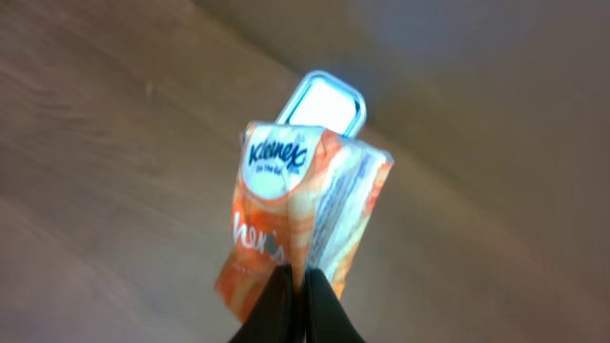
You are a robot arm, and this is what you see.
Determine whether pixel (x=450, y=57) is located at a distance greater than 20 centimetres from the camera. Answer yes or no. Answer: Yes.
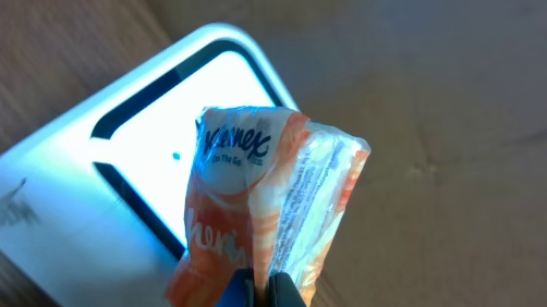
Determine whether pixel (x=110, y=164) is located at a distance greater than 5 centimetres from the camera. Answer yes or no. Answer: Yes.
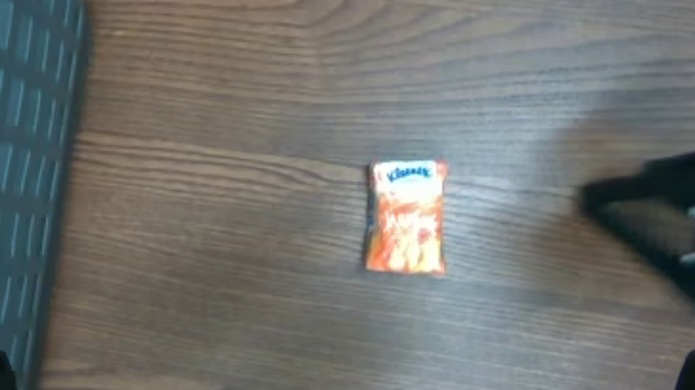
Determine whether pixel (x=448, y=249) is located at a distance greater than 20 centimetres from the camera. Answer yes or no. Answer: Yes.
